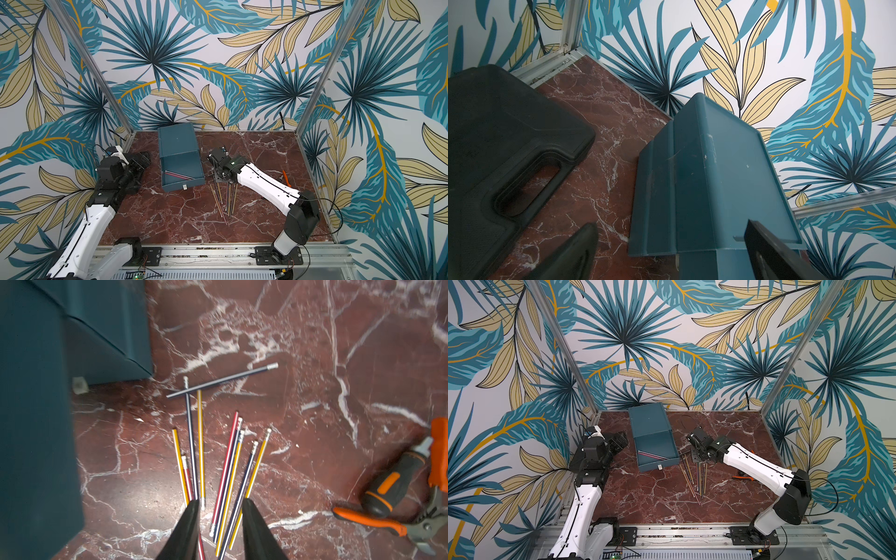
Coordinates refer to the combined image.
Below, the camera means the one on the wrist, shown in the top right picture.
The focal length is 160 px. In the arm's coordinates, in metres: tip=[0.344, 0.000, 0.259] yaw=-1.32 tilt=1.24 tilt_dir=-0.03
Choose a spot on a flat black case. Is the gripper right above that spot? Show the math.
Flat black case: pixel (496, 126)
Spot straight below the gripper: (575, 256)
Gap right in the picture ≈ -0.156 m
Gap up in the picture ≈ 0.126 m
Picture right, in the arm's axes = (cos(yaw), sin(yaw)) = (cos(-1.32), sin(-1.32)) = (0.248, -0.969)
Picture up, in the arm's axes = (-sin(yaw), cos(yaw)) = (0.969, 0.248)
Move = gap right · picture right + gap up · picture up = -0.156 · (0.248, -0.969) + 0.126 · (0.969, 0.248) = (0.083, 0.182) m
New position = tip + move = (0.344, 0.000) + (0.083, 0.182) = (0.427, 0.182) m
Length of the move = √(0.083² + 0.182²) = 0.200 m
Lined up (within 0.02 m)? 0.200 ≥ 0.02, so no
